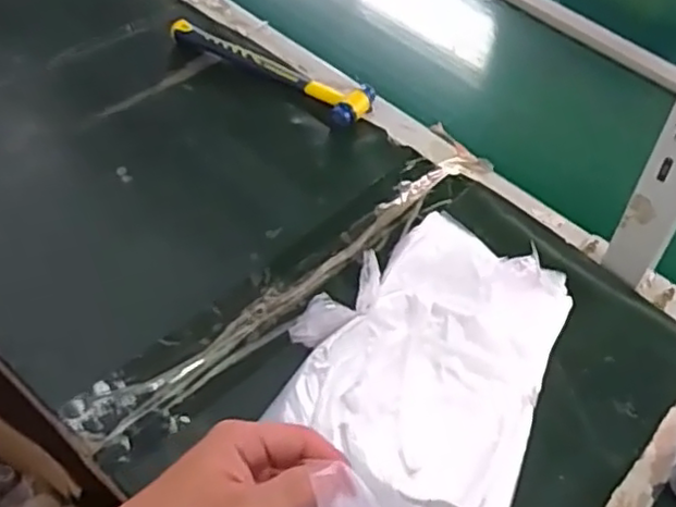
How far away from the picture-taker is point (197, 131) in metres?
0.747

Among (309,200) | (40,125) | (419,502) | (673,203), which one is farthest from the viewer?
(40,125)

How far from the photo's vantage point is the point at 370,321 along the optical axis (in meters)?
0.533

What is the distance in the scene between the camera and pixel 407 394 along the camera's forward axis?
488 mm

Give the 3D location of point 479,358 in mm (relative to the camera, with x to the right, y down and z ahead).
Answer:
(107, 78, 509)

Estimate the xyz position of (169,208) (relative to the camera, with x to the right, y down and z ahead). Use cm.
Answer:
(-15.1, -4.2, 69.1)

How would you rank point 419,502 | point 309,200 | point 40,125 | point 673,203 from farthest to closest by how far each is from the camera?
point 40,125
point 309,200
point 673,203
point 419,502

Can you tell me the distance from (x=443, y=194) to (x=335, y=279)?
0.145 metres

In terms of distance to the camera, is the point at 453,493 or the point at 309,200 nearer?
the point at 453,493

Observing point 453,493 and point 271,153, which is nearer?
point 453,493

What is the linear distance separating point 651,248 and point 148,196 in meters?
0.465

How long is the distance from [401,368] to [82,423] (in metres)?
0.229

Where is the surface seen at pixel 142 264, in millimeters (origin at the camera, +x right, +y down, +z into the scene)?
(-166, 10, 653)

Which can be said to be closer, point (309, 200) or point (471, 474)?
point (471, 474)

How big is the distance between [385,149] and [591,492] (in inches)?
15.55

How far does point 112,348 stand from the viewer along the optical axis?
1.917 feet

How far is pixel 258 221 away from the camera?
2.184ft

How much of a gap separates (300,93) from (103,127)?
0.200 meters

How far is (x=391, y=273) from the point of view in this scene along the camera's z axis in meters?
0.542

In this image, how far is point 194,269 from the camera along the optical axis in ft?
2.084

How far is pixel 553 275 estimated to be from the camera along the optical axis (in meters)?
0.559

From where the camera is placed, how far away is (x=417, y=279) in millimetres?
536

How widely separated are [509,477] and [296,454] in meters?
0.171
